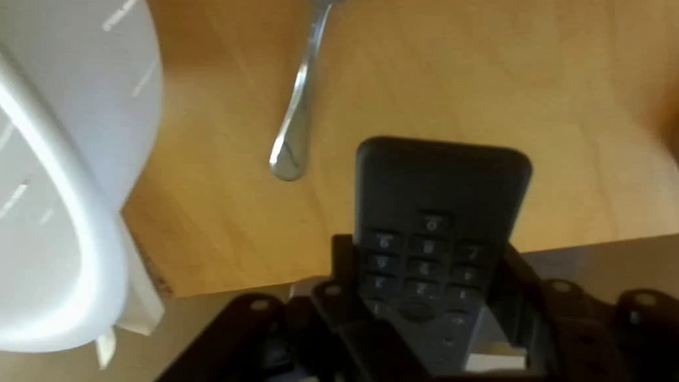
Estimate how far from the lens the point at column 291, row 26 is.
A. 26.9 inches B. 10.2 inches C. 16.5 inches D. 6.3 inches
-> B
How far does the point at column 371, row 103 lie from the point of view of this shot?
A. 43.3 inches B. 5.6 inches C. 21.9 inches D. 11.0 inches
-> D
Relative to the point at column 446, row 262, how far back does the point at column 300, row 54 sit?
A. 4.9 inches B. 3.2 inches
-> A
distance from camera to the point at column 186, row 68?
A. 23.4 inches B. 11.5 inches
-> B
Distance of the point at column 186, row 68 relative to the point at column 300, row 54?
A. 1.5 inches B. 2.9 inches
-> B
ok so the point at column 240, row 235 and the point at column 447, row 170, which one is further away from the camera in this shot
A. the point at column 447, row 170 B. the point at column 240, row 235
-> B
